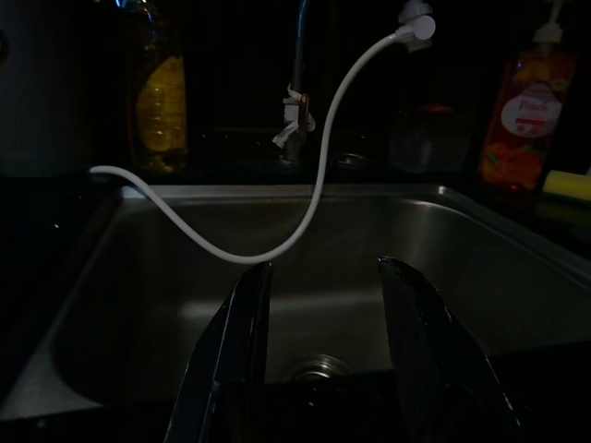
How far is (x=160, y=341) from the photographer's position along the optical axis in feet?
1.694

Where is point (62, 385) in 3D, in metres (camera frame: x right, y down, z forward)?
(-0.146, 0.108, 0.233)

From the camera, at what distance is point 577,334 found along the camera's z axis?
0.403 m

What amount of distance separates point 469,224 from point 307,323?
0.965ft

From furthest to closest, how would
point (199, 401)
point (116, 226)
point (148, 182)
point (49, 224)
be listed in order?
point (148, 182), point (116, 226), point (49, 224), point (199, 401)

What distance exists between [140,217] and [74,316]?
204 millimetres

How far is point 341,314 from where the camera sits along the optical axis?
24.49 inches

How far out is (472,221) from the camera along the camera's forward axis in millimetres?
558

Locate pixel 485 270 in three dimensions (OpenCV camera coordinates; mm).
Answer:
(272, 82, 530)

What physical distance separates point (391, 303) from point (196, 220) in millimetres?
476

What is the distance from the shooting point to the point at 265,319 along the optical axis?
0.084 m

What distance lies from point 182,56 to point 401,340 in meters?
0.541

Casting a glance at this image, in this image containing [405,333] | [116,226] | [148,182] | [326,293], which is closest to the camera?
[405,333]

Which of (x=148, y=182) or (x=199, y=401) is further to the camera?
(x=148, y=182)

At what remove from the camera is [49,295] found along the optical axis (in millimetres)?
288

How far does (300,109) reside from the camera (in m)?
0.553

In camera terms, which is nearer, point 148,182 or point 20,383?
point 20,383

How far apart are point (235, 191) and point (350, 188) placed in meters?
0.185

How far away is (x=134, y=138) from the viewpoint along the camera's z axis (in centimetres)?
55.5

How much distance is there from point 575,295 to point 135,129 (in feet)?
1.985

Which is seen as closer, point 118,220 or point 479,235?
point 118,220

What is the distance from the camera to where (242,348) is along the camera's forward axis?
7.1 cm

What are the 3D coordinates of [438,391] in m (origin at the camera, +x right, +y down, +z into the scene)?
(0.026, 0.032, 0.067)
